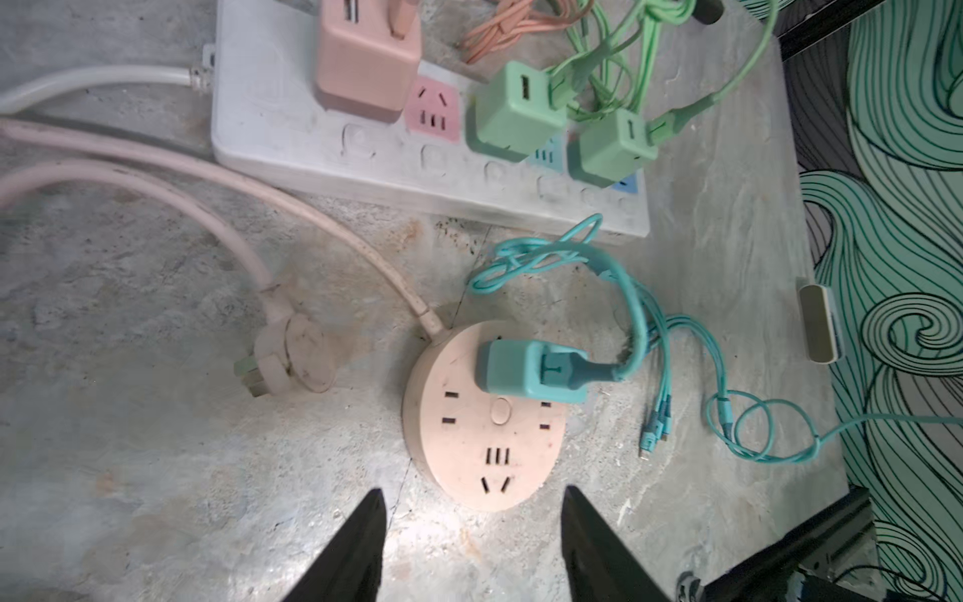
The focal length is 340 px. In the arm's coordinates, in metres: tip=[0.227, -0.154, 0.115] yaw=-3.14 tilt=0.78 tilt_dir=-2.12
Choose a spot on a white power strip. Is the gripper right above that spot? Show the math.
White power strip: at (309, 149)
Where the gripper would land: (379, 440)
Error right in the image ≈ -0.047 m
Error up in the image ≈ 0.133 m
Image right, in the arm's axes = (cos(yaw), sin(yaw)) = (cos(-3.14), sin(-3.14)) = (-1.000, -0.002)
Image up, in the arm's axes = (-sin(yaw), cos(yaw)) = (0.002, -1.000)
Move = error right · image right + error up · image up = -0.047 · (-1.000, -0.002) + 0.133 · (0.002, -1.000) = (0.047, -0.133) m
New position = tip + move = (0.227, -0.154) + (0.047, -0.133) = (0.274, -0.287) m
Distance to move = √(0.047² + (-0.133)²) = 0.141 m
Lined up (within 0.02 m)? 0.141 ≥ 0.02, so no
